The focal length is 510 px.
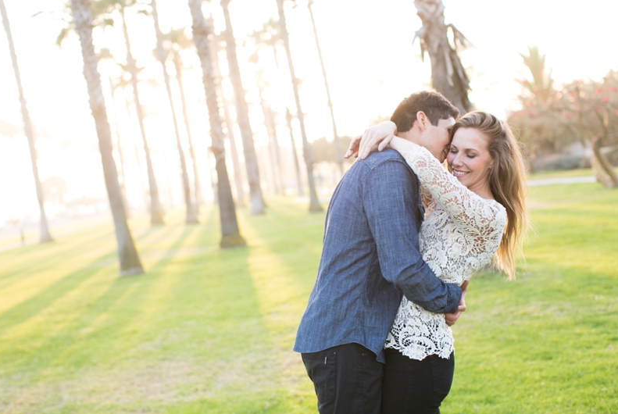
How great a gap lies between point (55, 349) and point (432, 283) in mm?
7535

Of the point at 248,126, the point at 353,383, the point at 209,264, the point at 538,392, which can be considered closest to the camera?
the point at 353,383

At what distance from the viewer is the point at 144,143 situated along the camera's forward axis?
3027 cm

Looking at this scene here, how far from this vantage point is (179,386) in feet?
19.0

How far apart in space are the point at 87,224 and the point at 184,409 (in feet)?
155

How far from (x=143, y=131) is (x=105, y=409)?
2664cm

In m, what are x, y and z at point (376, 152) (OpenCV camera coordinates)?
(0.30, -0.24, 2.31)

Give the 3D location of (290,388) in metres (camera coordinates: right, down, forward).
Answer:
(-0.19, 1.89, 5.37)

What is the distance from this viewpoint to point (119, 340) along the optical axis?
26.1 ft

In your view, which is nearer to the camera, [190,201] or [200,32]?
[200,32]

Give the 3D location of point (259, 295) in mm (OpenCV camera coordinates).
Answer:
(-920, 1658, 9650)

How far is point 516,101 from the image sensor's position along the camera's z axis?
28547 mm

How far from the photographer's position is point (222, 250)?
16471 mm

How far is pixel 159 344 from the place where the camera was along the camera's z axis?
296 inches

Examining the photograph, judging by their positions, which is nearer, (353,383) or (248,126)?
(353,383)

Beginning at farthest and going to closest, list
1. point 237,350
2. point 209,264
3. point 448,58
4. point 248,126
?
point 248,126 > point 209,264 > point 448,58 > point 237,350

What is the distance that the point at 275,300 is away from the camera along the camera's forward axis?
29.8 feet

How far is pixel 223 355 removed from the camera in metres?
6.66

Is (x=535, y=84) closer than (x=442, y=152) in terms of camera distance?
No

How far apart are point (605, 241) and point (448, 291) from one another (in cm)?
905

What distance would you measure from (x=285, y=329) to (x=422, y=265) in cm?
556

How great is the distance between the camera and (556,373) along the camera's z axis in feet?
15.6

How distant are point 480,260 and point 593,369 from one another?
3257 millimetres
